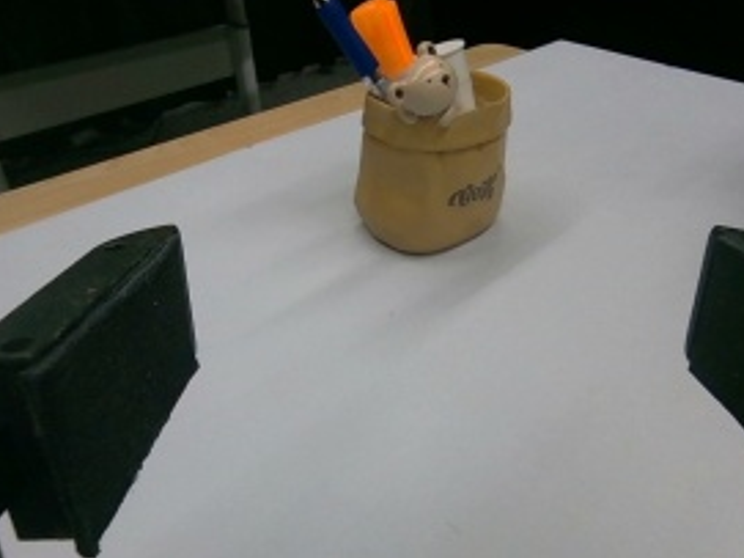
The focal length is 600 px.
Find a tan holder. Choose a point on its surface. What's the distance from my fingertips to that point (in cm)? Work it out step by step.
Where the fingertips would meet: at (451, 294), depth ≈ 11.2 cm
Tan holder: at (429, 193), depth ≈ 30.3 cm
Forward = object depth − fingertip depth = 30.3 − 11.2 = 19.1 cm
Right of the fingertips ≈ 0.6 cm
Down from the fingertips ≈ -4.7 cm
Straight-line distance = √(forward² + right² + down²) = √(19.1² + 0.6² + (-4.7)²) = 19.7 cm
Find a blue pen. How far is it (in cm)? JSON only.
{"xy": [330, 12], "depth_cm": 28.2}
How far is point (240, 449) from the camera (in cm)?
22.4
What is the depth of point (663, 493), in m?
0.207
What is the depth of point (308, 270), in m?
0.317
